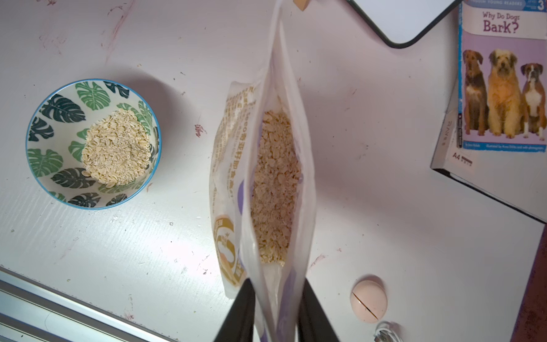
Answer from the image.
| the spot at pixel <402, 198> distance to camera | 31.5 cm |
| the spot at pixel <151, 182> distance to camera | 26.3 cm |
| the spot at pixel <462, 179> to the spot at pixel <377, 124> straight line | 15.1 cm |
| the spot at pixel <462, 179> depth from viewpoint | 31.6 cm |
